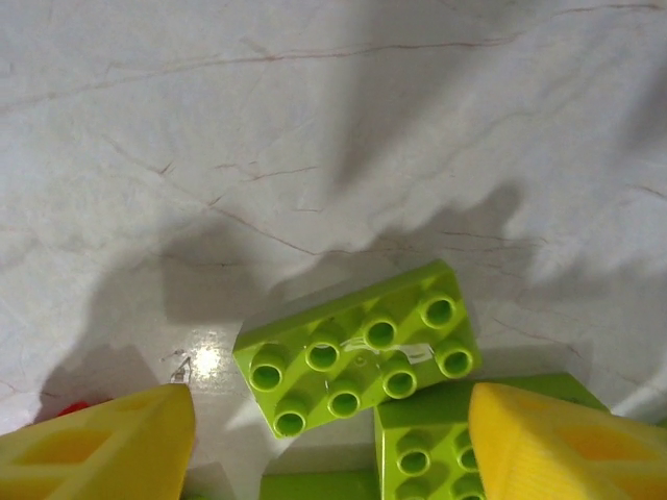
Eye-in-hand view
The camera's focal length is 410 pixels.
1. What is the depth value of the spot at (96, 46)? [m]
0.097 meters.
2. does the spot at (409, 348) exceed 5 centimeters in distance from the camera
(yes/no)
Yes.
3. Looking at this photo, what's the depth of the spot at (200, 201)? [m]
0.108 meters.
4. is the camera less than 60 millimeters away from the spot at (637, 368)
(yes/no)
No.
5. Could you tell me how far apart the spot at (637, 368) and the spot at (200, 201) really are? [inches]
5.7 inches.
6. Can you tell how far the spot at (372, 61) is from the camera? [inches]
4.0 inches.
